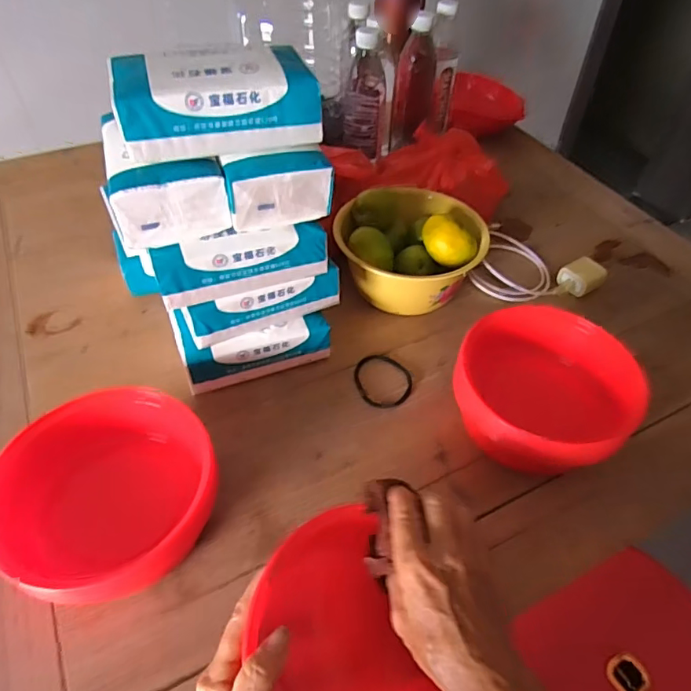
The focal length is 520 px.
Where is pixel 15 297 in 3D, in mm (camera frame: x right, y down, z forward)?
(-422, -61, 670)

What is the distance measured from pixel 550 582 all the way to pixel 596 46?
1399 millimetres

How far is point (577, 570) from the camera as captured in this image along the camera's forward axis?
0.458 meters

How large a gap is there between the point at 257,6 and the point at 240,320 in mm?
459

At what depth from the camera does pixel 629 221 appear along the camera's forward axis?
804 millimetres

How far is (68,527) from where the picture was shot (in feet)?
1.402

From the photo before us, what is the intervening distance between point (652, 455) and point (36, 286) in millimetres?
752

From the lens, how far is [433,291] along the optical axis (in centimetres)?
60.9

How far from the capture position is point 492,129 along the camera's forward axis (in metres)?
0.942

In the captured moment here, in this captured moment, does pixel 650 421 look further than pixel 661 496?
Yes

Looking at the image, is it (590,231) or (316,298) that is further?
(590,231)

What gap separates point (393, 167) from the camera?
78.8cm

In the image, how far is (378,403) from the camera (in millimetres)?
557

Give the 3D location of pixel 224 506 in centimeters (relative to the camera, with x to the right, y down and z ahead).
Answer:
(-11.0, 14.6, 46.8)

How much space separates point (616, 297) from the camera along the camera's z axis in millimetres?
690

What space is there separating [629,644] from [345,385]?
0.451 m

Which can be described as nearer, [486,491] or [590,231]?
[486,491]

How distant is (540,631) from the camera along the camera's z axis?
1.972 feet

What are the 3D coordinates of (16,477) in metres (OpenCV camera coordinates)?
(-0.261, 0.105, 0.412)

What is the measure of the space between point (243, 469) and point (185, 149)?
0.288m

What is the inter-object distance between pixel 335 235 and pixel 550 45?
3.540ft

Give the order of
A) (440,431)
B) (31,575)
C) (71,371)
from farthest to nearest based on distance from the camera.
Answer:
(71,371)
(440,431)
(31,575)

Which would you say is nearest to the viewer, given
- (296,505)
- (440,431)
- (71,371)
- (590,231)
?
(296,505)
